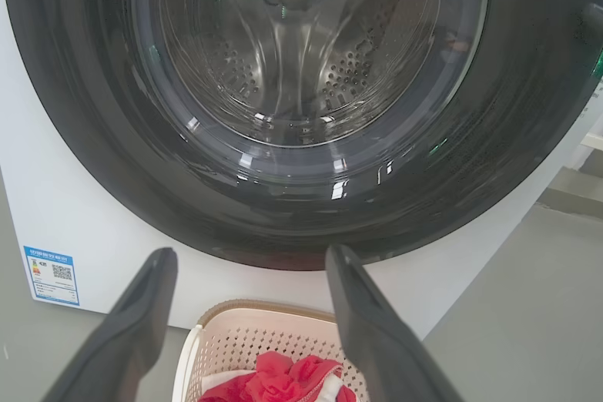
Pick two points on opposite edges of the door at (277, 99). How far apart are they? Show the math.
Real size ≈ 47.0 cm
Edges: (40, 99), (588, 99)
Apparent size = 588 − 40 = 548 px
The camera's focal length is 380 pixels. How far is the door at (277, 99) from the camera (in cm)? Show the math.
Distance from the camera = focal length × real size ÷ apparent size = 380 × 47.0 ÷ 548 = 32.6 cm
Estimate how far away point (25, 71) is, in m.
0.357
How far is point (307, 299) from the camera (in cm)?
51.2
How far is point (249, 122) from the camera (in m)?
0.405
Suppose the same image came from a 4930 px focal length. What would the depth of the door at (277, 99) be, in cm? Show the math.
Distance from the camera = focal length × real size ÷ apparent size = 4930 × 47.0 ÷ 548 = 422.8 cm
